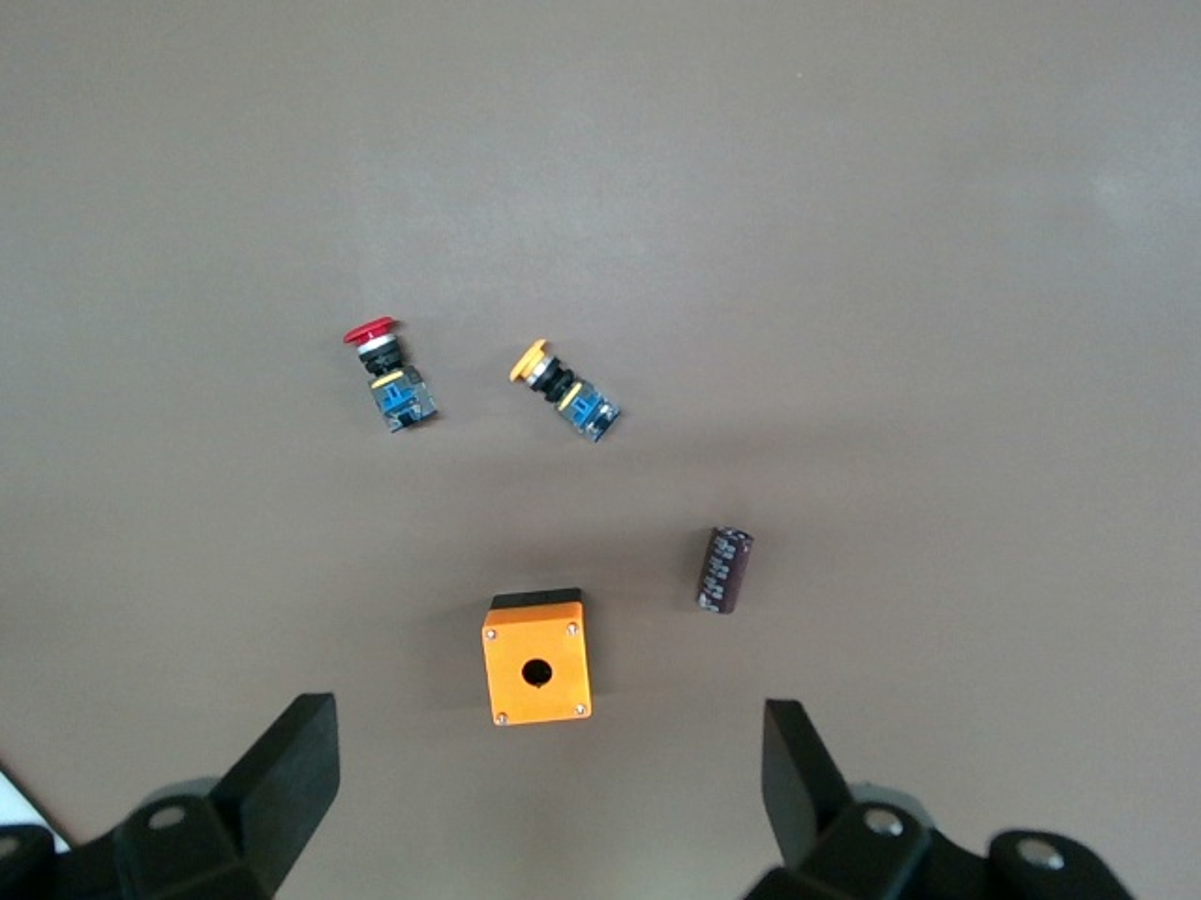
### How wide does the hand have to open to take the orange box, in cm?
about 7.1 cm

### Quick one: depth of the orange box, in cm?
about 51.7 cm

